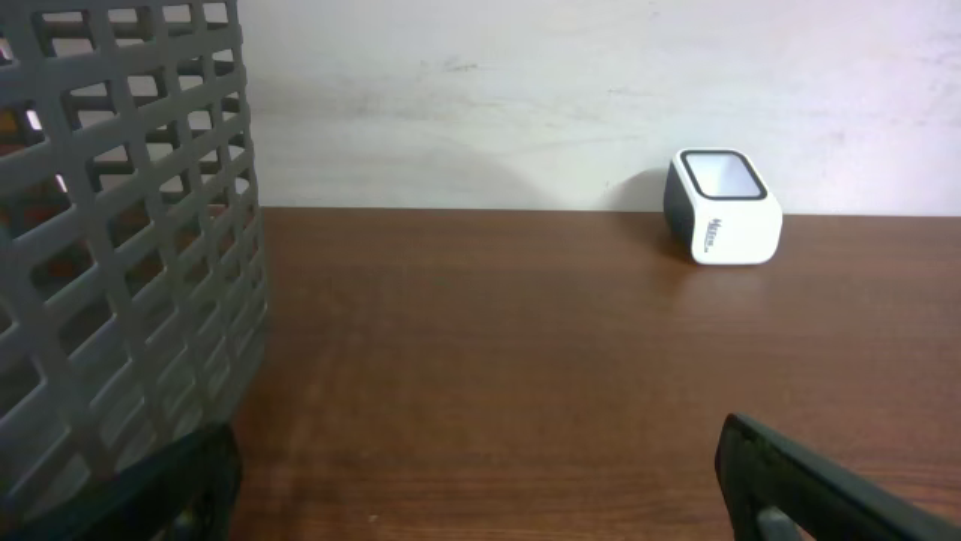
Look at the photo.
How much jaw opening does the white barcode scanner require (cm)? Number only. 11.5
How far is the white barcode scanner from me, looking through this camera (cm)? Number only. 47.5
